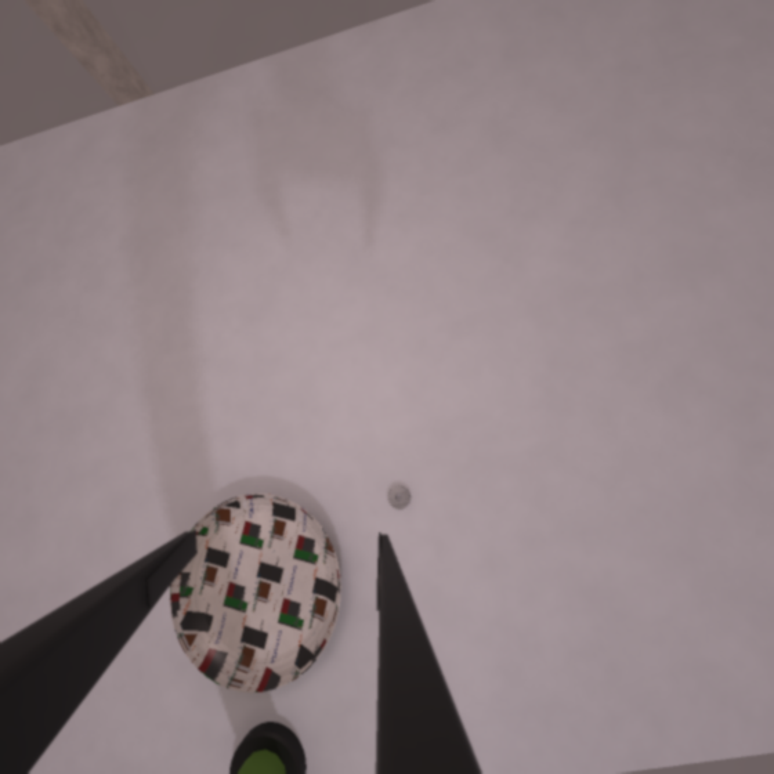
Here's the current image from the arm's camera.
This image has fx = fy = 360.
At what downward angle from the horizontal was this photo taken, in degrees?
76 degrees
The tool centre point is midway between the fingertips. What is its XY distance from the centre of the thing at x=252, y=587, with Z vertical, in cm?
20.4 cm
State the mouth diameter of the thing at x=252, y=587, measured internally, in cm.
23.0 cm
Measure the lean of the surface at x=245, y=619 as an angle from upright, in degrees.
90 degrees
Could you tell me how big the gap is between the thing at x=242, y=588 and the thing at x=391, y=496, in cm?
8.8 cm
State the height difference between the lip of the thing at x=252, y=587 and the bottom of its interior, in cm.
2.3 cm
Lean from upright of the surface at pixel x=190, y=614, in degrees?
55 degrees
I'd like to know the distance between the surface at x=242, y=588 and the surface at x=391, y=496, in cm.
23.7 cm
